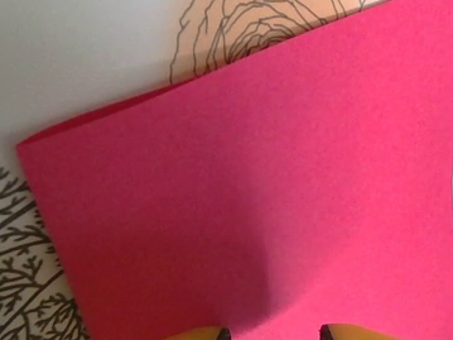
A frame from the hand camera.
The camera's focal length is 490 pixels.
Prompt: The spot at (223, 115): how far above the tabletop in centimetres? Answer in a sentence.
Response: Relative to the tabletop, the height of the spot at (223, 115) is 0.0 cm.

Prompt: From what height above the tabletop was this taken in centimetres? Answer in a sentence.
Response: The camera is 6.5 cm above the tabletop.

